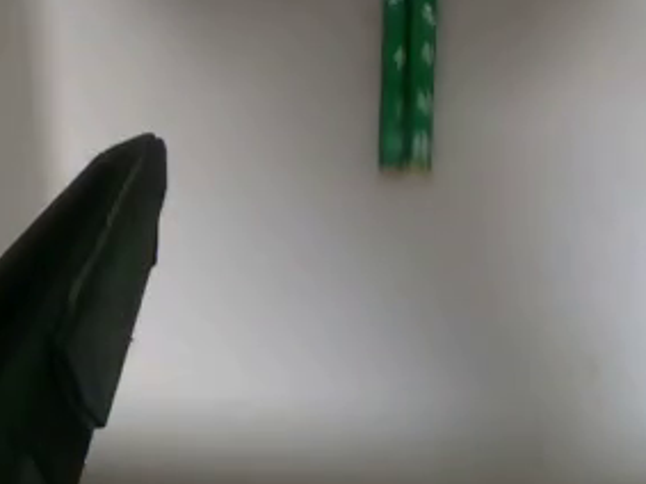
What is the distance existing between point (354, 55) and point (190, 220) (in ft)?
0.21

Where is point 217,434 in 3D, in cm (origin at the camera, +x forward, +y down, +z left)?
(23.0, 5.6, 3.0)

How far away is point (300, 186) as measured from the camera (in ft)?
0.67

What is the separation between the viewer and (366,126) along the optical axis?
0.643 feet

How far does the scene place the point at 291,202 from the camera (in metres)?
0.21

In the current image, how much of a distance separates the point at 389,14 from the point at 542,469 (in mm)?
136

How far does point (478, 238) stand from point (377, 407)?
5.7 centimetres

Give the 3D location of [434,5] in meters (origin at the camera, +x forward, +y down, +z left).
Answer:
(0.179, -0.059, -0.028)

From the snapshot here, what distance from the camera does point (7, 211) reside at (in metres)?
0.20

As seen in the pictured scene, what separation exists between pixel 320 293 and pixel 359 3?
80 millimetres

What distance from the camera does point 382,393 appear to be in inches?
8.55

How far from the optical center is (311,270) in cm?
21.1

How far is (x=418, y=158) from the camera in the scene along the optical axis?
19.6 centimetres

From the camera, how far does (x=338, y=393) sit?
22.0cm

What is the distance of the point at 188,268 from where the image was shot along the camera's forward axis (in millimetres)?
216

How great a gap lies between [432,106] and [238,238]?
0.215 feet

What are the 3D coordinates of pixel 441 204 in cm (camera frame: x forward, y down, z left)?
(20.0, -1.0, -3.2)

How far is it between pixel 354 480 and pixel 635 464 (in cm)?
8.2
